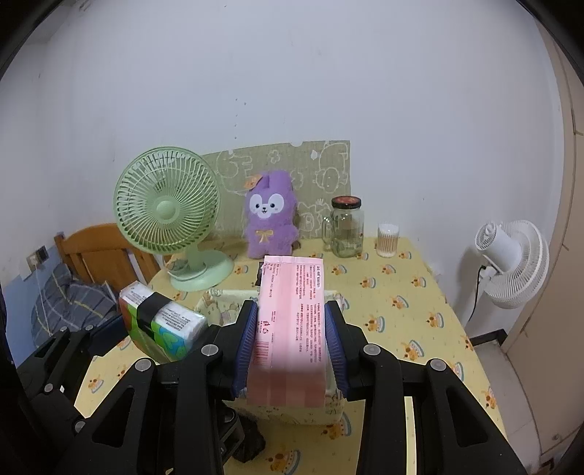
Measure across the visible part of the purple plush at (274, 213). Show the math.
True span ≈ 12.3 cm
Edge pixels: (246, 215), (294, 213)
Span in the image = √((294 - 246)² + (215 - 213)²) = 48 px
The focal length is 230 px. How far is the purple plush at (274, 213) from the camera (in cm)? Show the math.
Distance from the camera = focal length × true span / span in the image = 230 × 12.3 / 48 = 58.9 cm
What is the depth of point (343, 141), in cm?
53.1
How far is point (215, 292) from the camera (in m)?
0.317
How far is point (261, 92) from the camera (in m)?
0.482
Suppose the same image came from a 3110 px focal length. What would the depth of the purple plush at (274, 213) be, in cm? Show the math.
Distance from the camera = focal length × true span / span in the image = 3110 × 12.3 / 48 = 796.9 cm
